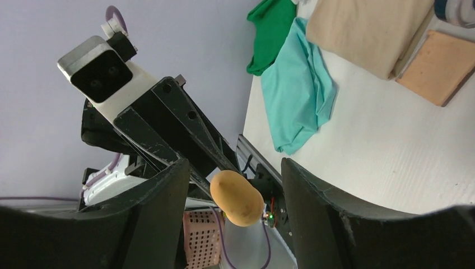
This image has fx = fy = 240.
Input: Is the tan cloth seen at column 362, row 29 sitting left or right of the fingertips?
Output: Right
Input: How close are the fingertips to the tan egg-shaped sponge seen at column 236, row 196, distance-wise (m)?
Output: Roughly 0.025 m
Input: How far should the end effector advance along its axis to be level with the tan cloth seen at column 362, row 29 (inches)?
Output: Roughly 10.6 in
